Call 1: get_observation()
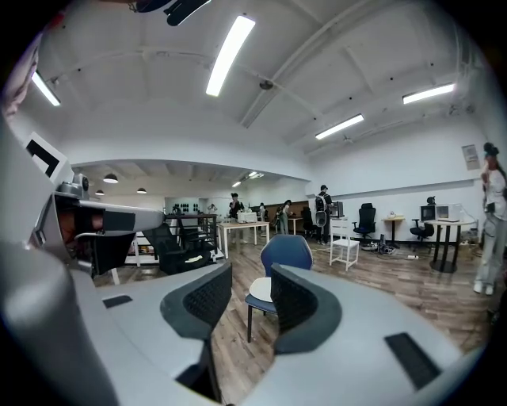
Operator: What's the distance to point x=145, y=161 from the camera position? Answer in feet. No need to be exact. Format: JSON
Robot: {"result_ft": 6}
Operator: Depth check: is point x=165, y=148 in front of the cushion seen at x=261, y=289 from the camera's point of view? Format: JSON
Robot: {"result": false}
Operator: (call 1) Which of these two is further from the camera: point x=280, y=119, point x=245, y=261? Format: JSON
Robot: {"result": "point x=280, y=119"}
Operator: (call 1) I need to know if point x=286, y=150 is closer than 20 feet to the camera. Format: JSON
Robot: {"result": true}
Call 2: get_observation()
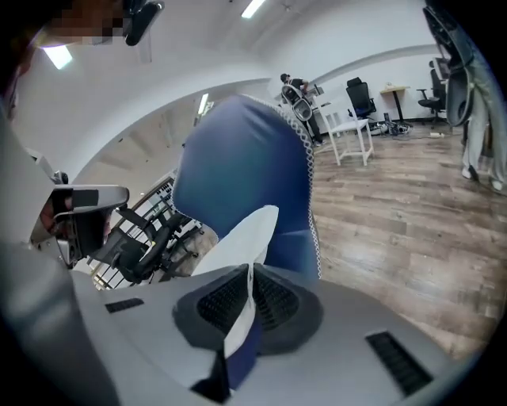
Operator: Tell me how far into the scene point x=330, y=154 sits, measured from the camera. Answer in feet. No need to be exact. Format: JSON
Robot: {"result_ft": 5}
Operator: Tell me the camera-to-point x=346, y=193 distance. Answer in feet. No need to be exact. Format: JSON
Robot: {"result_ft": 3}
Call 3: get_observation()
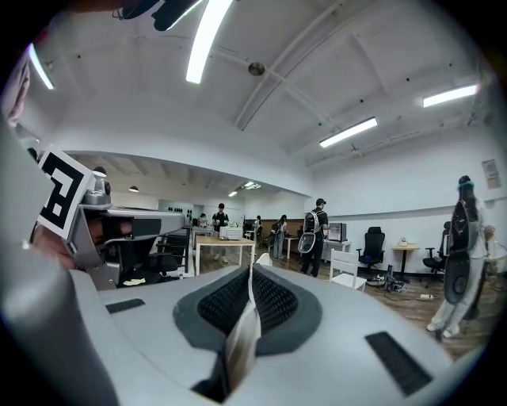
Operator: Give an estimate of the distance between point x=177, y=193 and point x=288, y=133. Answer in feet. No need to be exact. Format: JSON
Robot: {"result_ft": 17}
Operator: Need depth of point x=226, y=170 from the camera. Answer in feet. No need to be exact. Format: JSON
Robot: {"result_ft": 7}
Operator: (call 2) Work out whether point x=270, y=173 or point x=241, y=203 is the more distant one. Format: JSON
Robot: {"result": "point x=241, y=203"}
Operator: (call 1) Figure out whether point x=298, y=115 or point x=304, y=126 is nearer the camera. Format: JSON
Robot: {"result": "point x=298, y=115"}
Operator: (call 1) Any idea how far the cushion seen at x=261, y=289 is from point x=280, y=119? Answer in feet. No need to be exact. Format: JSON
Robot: {"result_ft": 11}
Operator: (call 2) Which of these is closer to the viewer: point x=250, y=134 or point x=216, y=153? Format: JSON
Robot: {"result": "point x=250, y=134"}
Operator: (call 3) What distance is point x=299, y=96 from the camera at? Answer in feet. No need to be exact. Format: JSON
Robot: {"result_ft": 5}
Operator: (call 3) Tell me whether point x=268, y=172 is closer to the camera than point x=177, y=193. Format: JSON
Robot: {"result": true}
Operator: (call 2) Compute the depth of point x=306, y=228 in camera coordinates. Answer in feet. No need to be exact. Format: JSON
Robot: {"result_ft": 1}
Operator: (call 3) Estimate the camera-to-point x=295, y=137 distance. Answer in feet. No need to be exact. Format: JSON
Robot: {"result_ft": 9}
